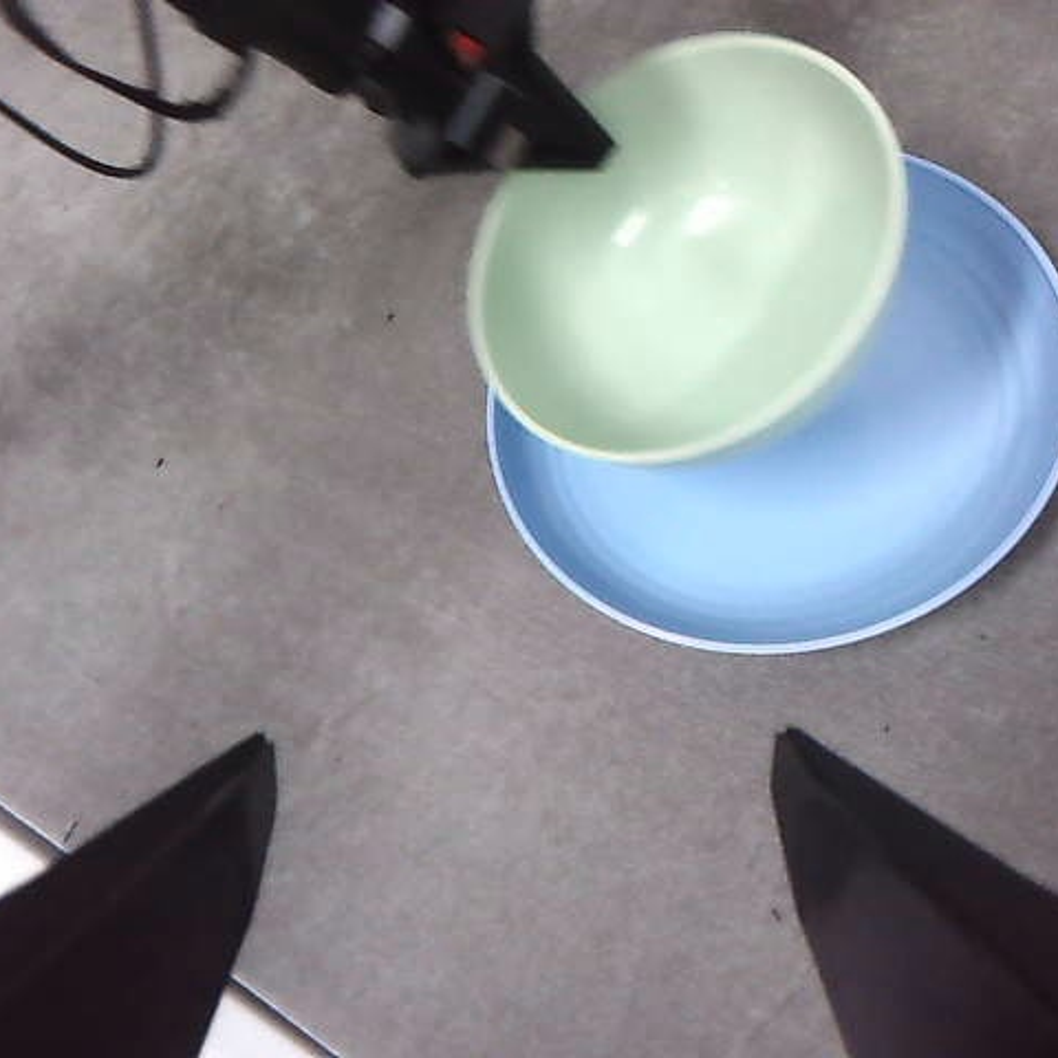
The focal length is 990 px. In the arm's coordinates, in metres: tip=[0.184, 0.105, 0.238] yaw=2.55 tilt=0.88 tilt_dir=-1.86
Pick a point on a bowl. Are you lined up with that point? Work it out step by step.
Bowl: pixel (691, 245)
Going straight down, the gripper lands at: (756, 921)
Offset right in the picture ≈ 0.006 m, after correcting for the viewing angle (in raw pixels, the point is left of the landing spot)
Offset up in the picture ≈ 0.216 m
Picture right, in the arm's axes = (cos(yaw), sin(yaw)) = (cos(2.55), sin(2.55)) = (-0.830, 0.558)
Picture up, in the arm's axes = (-sin(yaw), cos(yaw)) = (-0.558, -0.830)
Move = offset right × picture right + offset up × picture up = 0.006 × (-0.830, 0.558) + 0.216 × (-0.558, -0.830) = (-0.126, -0.176) m
Target = tip + move = (0.184, 0.105) + (-0.126, -0.176) = (0.058, -0.071) m
Distance to move = √((-0.126)² + (-0.176)²) = 0.216 m
Lined up (within 0.02 m)? 0.216 ≥ 0.02, so no
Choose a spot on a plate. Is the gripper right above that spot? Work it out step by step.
Plate: pixel (834, 510)
Going straight down, the gripper lands at: (756, 921)
Offset right in the picture ≈ 0.040 m
Offset up in the picture ≈ 0.130 m
Picture right, in the arm's axes = (cos(yaw), sin(yaw)) = (cos(2.55), sin(2.55)) = (-0.830, 0.558)
Picture up, in the arm's axes = (-sin(yaw), cos(yaw)) = (-0.558, -0.830)
Move = offset right × picture right + offset up × picture up = 0.040 × (-0.830, 0.558) + 0.130 × (-0.558, -0.830) = (-0.106, -0.086) m
Target = tip + move = (0.184, 0.105) + (-0.106, -0.086) = (0.078, 0.019) m
Distance to move = √((-0.106)² + (-0.086)²) = 0.136 m
Lined up (within 0.02 m)? 0.136 ≥ 0.02, so no
